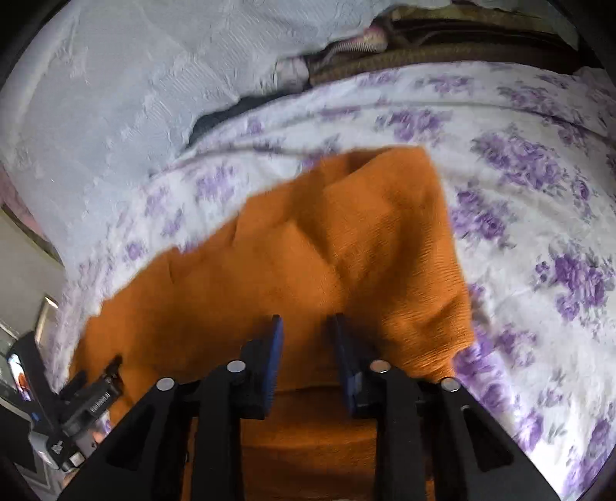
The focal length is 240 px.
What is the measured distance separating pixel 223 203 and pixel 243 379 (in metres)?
0.197

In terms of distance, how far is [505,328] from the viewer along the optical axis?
7.8cm

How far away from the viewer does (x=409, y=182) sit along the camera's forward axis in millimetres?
116

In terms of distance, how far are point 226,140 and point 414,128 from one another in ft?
0.788

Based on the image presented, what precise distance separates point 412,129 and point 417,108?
0.089 feet

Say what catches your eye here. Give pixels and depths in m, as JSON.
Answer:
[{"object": "cardigan", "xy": [346, 239], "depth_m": 0.115}]

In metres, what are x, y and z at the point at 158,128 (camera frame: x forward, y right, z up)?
(0.407, -0.354, 0.315)

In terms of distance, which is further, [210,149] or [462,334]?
[210,149]

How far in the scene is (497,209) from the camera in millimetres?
106

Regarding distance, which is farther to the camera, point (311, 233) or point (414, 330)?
point (311, 233)

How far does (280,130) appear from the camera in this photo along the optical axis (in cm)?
22.7

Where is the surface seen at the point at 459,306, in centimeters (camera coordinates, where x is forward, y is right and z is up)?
(8.3, 6.2, -1.8)

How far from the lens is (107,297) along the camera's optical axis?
25.1 cm

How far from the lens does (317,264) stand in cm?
11.9

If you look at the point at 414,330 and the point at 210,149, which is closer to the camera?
the point at 414,330

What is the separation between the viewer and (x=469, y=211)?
0.115 meters

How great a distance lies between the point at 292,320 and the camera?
0.115 m

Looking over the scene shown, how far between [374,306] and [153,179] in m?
0.494
